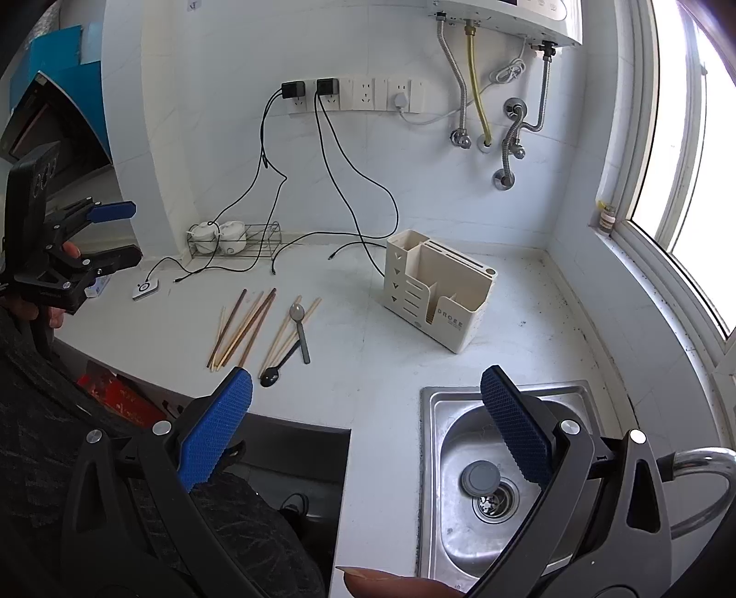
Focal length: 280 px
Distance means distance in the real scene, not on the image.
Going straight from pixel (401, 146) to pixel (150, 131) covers 708 millimetres.
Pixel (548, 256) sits 778 millimetres from the camera.
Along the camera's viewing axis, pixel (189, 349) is 531 millimetres out.
